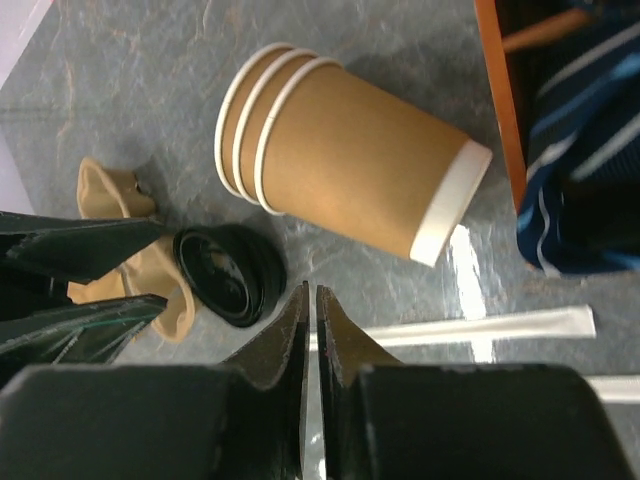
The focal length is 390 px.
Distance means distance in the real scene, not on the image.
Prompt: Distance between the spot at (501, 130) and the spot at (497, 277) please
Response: About 96 millimetres apart.

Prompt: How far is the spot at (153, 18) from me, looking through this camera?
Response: It's roughly 336 millimetres from the lens.

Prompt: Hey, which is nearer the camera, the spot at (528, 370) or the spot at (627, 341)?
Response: That would be the spot at (528, 370).

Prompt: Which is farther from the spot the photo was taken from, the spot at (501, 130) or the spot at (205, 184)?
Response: That's the spot at (205, 184).

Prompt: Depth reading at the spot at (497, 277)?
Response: About 217 millimetres.

